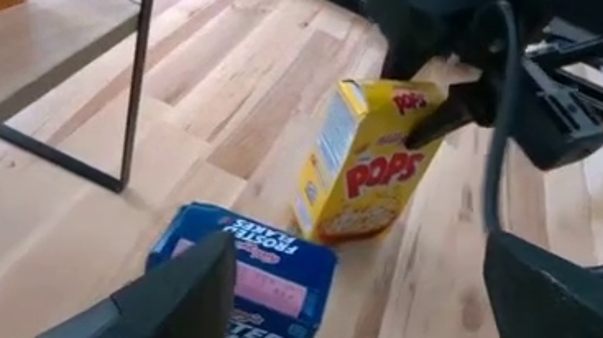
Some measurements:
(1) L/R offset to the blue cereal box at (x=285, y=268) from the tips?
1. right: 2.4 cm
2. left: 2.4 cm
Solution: 2
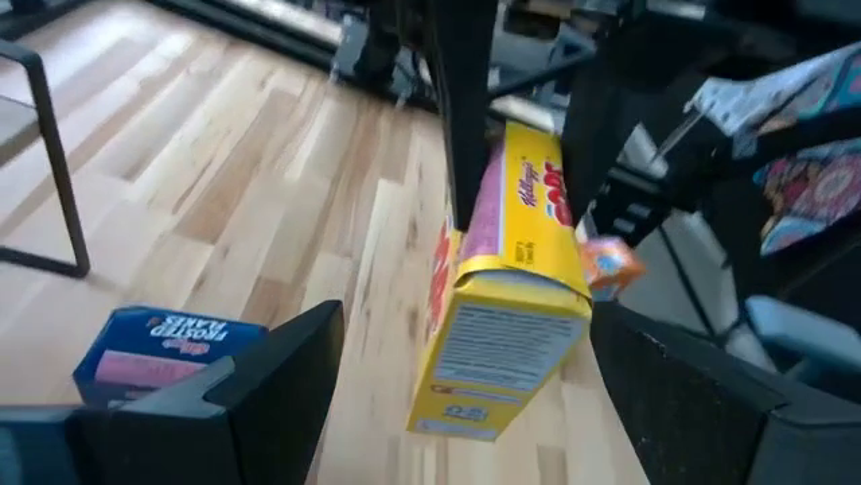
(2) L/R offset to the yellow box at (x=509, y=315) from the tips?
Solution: right: 1.1 cm
